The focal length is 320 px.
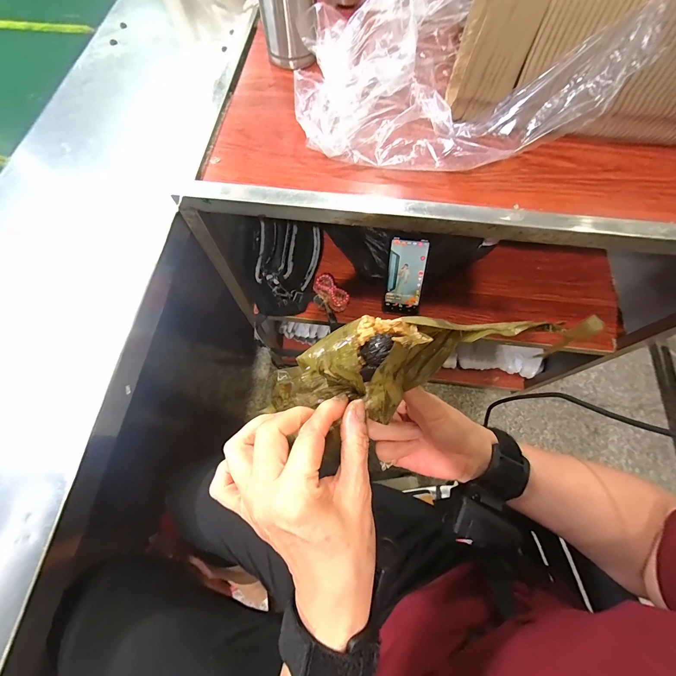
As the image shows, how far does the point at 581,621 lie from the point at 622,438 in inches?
42.71

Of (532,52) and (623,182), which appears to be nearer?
(532,52)

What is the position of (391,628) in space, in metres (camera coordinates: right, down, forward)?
(0.051, 0.274, 0.302)

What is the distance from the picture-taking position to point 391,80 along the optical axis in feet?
1.45

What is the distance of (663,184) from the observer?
405 millimetres

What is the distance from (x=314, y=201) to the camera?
0.39 m

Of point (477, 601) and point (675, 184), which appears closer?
point (477, 601)

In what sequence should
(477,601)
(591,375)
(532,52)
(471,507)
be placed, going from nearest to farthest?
(471,507), (477,601), (532,52), (591,375)

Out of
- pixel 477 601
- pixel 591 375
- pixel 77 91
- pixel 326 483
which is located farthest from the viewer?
pixel 591 375

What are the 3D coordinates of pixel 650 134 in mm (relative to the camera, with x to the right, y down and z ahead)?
(398, -259, 408)

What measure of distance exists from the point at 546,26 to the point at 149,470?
1224 mm

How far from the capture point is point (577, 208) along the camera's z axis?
1.276 feet

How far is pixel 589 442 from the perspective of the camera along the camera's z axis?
1.00m

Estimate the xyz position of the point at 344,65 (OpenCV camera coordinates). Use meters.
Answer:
(0.009, -0.382, 0.449)

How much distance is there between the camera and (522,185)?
0.40 m

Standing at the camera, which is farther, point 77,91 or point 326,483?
point 77,91

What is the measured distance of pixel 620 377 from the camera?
110.6cm

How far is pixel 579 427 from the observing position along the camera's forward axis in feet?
3.37

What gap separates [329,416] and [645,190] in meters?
0.50

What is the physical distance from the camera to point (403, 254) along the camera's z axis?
2.003 ft

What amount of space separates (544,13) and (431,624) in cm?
60.4

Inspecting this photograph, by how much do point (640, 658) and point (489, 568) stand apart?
137 millimetres

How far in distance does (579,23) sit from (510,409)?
0.96 metres
